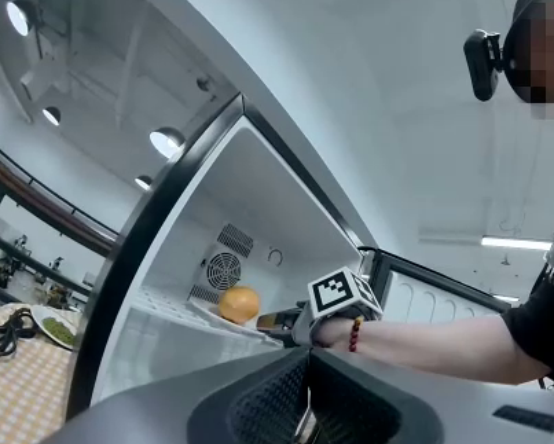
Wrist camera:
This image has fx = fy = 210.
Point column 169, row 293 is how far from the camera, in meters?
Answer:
Depth: 0.38 m.
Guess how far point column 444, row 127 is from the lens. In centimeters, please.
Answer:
Close to 202 cm.
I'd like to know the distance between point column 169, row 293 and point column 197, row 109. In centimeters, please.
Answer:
Around 296 cm, point to point.
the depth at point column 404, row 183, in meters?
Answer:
It's roughly 2.97 m from the lens.
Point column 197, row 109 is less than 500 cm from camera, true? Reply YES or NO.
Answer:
YES
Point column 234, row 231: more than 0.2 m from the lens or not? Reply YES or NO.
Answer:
YES
